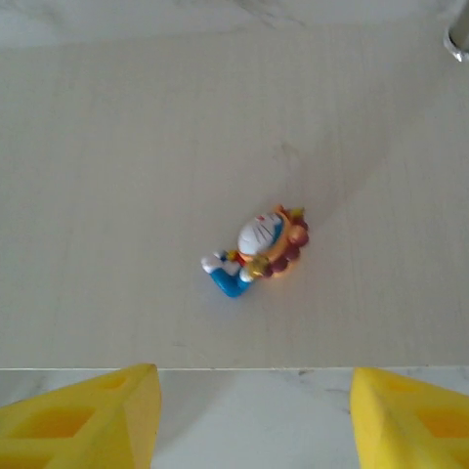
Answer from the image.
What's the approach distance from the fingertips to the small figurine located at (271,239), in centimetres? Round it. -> ~8 centimetres
